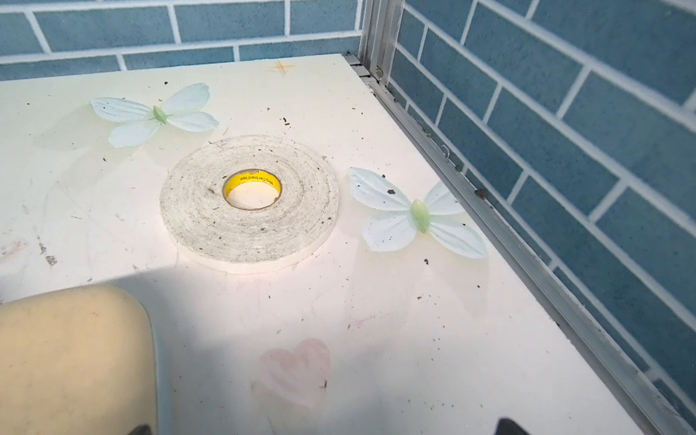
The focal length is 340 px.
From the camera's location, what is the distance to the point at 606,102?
246 millimetres

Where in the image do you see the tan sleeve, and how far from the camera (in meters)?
(37, 400), 0.105 meters

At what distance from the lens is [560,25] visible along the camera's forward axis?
270mm

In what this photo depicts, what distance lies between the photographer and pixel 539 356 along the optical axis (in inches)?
7.95

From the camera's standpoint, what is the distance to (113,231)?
21.2cm

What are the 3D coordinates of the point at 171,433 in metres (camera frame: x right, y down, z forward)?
(-0.080, 0.091, 0.141)

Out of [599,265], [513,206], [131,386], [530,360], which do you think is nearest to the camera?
[131,386]

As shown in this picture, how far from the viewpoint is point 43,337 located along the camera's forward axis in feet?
0.393

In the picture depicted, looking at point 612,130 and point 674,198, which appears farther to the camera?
point 612,130

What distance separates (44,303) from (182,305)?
6.5cm

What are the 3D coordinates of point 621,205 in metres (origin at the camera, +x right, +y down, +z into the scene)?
(0.179, -0.006, 0.244)

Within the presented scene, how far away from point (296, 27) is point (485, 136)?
0.233m

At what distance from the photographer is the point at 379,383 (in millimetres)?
173

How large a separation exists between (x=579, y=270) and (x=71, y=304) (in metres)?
0.326

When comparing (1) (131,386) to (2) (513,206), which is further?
(2) (513,206)

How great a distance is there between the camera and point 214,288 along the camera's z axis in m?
0.194

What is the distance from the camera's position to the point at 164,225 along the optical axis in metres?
0.216

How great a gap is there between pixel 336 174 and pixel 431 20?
0.222 meters
